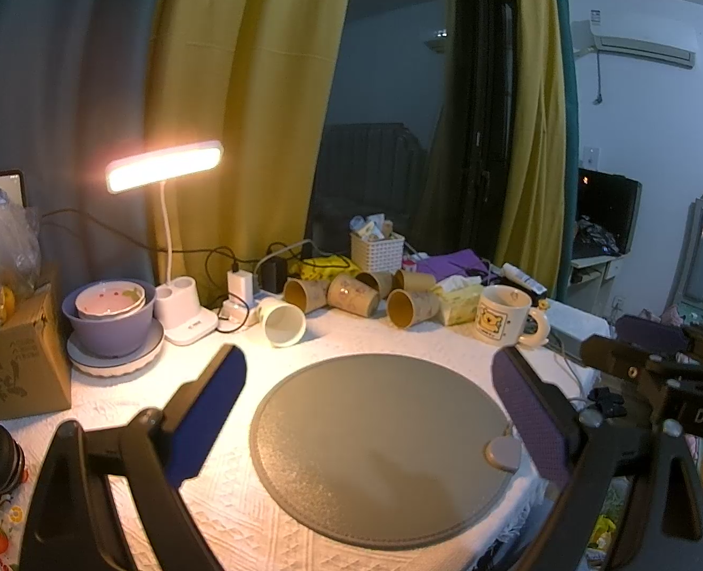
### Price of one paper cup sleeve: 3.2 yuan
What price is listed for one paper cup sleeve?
The listed price is 3.2 yuan.

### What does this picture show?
A gripper's two jaws reach over a table with a round grey mat, a lit lamp, stacked bowls and several cups, in front of yellow curtains.

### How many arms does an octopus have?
An octopus has eight arms.

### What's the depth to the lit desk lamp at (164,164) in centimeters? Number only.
32.2

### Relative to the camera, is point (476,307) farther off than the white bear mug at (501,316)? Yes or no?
Yes

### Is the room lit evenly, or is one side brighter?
Brighter on the left.

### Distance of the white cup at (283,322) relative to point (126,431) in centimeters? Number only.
45.7

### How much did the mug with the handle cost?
Can't tell from the photo.

